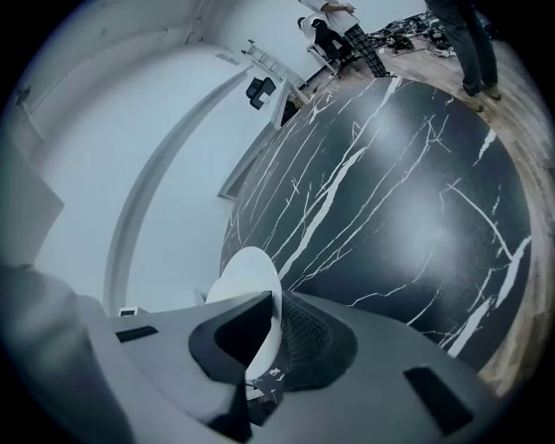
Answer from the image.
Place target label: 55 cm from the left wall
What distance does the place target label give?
55 cm
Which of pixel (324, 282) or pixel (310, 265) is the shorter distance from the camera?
pixel (324, 282)
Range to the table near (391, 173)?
approx. 11.9 centimetres
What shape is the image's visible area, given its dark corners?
Round, like a fisheye view
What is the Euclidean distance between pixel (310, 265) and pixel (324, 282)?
approx. 3.2 centimetres
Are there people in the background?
Yes, near the top
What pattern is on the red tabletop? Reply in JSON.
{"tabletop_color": "black", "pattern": "white marble-like veins", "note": "the tabletop is black, not red"}
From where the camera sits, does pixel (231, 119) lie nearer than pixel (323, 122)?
no
